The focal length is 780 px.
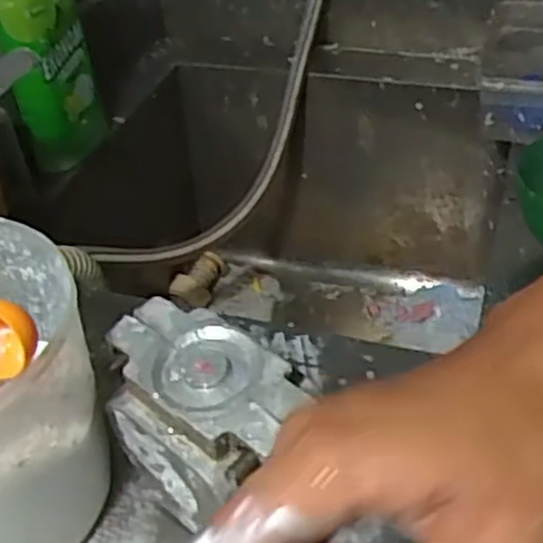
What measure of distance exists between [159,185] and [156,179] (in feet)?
0.041

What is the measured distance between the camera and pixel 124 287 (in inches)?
37.19

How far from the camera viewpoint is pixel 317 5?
848 mm

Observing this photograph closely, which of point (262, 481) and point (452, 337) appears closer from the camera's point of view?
point (262, 481)

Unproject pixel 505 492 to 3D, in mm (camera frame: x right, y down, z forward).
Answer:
(65, 61, 219)

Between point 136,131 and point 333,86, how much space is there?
0.818ft

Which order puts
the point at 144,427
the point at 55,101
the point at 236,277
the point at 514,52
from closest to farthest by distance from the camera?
the point at 144,427 < the point at 55,101 < the point at 514,52 < the point at 236,277

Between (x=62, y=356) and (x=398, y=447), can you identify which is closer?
(x=398, y=447)

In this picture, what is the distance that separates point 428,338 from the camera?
948mm

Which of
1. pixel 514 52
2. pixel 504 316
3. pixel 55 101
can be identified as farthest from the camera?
pixel 514 52

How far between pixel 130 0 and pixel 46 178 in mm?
295

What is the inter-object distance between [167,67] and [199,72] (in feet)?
0.166

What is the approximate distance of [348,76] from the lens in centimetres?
85.9

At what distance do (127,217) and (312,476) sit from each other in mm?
863

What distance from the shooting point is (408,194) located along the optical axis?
3.071 feet

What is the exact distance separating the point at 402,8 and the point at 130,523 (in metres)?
0.646

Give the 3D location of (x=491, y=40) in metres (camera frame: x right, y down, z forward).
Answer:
(0.236, -0.248, 0.829)

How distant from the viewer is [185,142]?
0.960m

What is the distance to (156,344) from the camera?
0.416m

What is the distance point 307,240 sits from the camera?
3.336 feet

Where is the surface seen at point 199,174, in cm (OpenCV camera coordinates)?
(-9.4, -12.8, 101.1)

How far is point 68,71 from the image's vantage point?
0.703 meters

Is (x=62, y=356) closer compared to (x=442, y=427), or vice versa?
(x=442, y=427)
